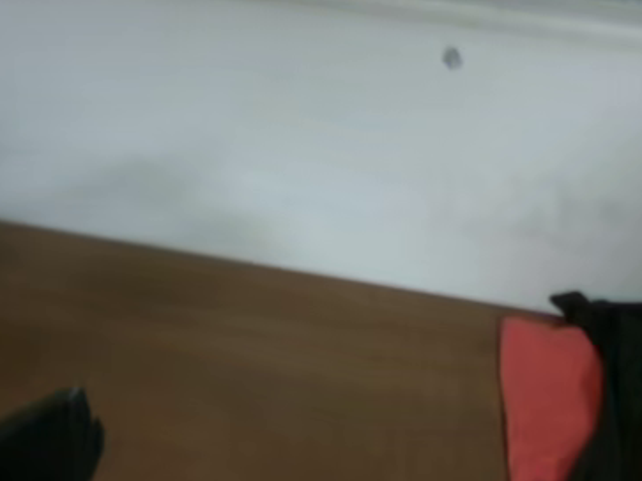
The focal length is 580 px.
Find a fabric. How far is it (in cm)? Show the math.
Location: (549, 358)
Opposite edges: (504, 408), (598, 408)
Span in the image = 598 − 504 = 94 px
Actual span ≈ 10.4 cm
Distance from the camera = focal length × actual span / span in the image = 580 × 10.4 / 94 = 64.2 cm
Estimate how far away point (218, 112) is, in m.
0.614
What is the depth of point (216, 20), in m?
0.542
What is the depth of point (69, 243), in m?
0.771
